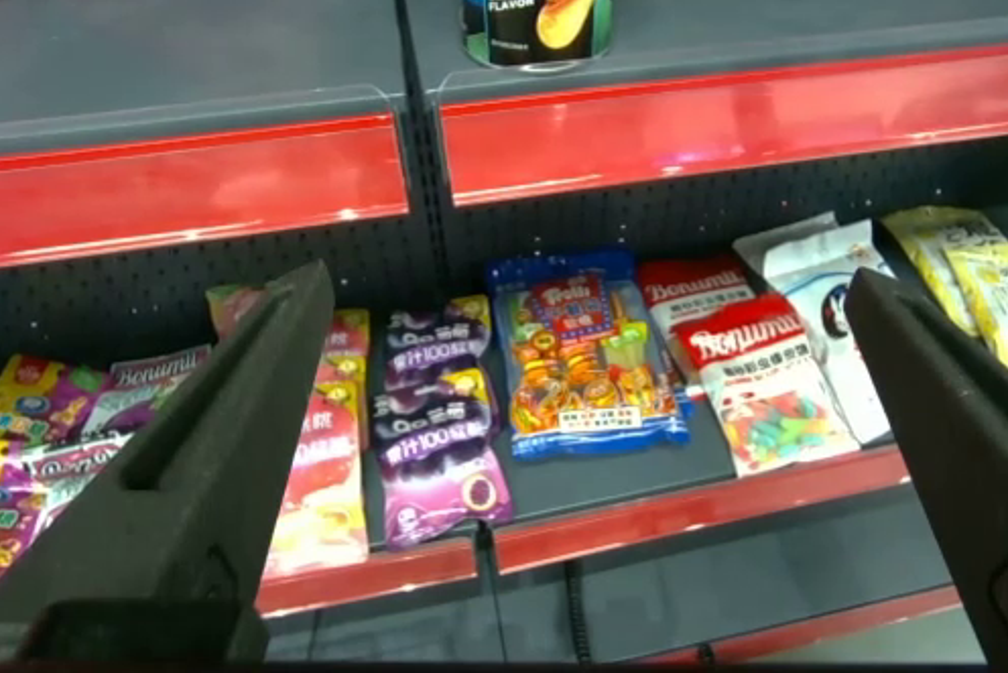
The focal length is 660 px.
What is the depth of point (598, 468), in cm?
60.3
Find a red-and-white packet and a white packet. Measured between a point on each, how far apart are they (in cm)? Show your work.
Red-and-white packet: pixel (744, 344), depth ≈ 64.8 cm
White packet: pixel (813, 265), depth ≈ 70.3 cm
Gap in the image plane ≈ 12.3 cm
Depth gap = 70.3 - 64.8 = 5.5 cm
Straight-line distance = sqrt(gap in the image plane^2 + depth gap^2) = sqrt(12.3^2 + 5.5^2) = 13.5 cm
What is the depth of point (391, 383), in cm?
65.4
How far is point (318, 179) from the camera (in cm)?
25.6
